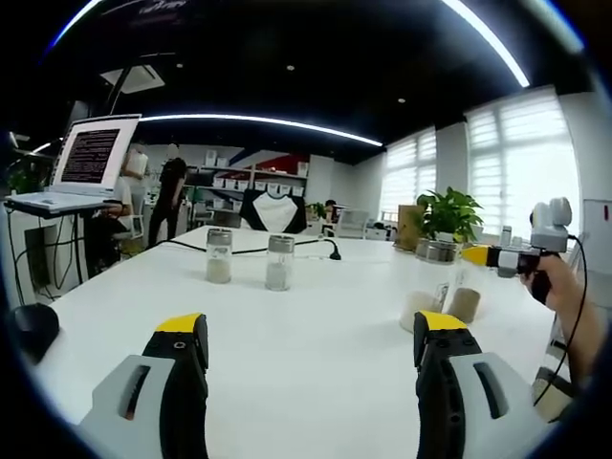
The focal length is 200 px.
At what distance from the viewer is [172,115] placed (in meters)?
2.88

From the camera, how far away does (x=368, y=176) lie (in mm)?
4694

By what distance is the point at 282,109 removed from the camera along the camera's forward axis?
3176 millimetres

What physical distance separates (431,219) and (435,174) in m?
2.34

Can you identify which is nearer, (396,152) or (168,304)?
(168,304)

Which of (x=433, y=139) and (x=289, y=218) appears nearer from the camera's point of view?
(x=289, y=218)

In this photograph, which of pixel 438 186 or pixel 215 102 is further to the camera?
pixel 215 102

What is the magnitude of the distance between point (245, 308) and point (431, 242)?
245mm

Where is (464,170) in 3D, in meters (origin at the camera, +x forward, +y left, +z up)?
(2.049, -2.017, 0.761)

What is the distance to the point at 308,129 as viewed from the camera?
4.19 m

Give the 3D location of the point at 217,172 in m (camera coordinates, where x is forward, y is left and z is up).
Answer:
(4.524, 2.399, 1.386)

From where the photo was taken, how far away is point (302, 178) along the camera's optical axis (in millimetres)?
4972

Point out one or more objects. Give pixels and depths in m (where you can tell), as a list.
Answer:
- black cable (335,254)
- seasoning bottle (431,288): 0.199 m
- white table (316,315): 0.252 m

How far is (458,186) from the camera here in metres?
2.16

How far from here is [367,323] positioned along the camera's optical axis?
9.28 inches

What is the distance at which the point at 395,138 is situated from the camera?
3570 mm

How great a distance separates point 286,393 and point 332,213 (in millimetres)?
3203

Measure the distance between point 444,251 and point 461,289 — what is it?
0.346ft
